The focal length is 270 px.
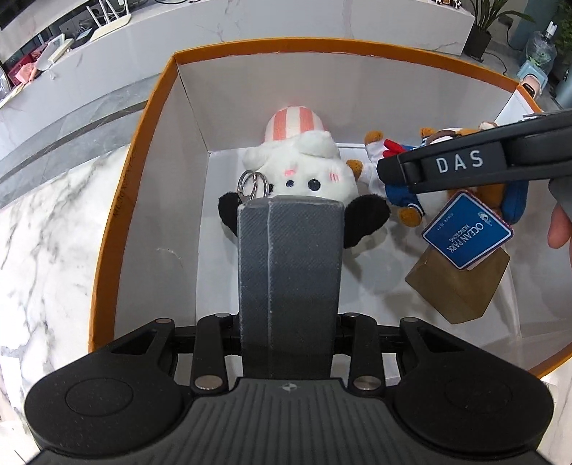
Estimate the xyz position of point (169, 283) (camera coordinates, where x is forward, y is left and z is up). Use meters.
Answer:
(0.145, 0.068, -0.029)

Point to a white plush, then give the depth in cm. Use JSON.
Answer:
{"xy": [306, 171], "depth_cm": 15.3}

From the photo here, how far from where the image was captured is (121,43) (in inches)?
29.80

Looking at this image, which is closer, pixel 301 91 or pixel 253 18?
pixel 301 91

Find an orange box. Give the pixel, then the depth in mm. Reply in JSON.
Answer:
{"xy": [118, 200], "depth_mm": 96}

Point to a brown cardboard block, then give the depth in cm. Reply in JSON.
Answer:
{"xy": [457, 283], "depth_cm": 14.8}

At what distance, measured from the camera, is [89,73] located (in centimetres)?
80.8

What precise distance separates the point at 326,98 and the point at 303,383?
0.637 feet

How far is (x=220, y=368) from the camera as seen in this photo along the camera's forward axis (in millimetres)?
66

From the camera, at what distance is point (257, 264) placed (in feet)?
0.293

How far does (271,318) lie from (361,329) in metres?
0.032

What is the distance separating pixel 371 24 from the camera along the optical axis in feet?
2.991

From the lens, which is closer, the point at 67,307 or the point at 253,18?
the point at 67,307

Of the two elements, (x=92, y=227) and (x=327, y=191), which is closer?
(x=327, y=191)

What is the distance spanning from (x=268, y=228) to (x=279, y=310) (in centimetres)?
2.8

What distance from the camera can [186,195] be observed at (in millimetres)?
178

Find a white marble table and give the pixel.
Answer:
(45, 251)

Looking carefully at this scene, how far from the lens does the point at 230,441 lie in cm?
4.1

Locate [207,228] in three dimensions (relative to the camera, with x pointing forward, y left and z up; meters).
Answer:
(0.207, 0.062, 0.003)

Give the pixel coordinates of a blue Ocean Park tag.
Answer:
(468, 231)

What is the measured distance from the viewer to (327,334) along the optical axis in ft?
0.286

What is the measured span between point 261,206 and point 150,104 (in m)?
0.096
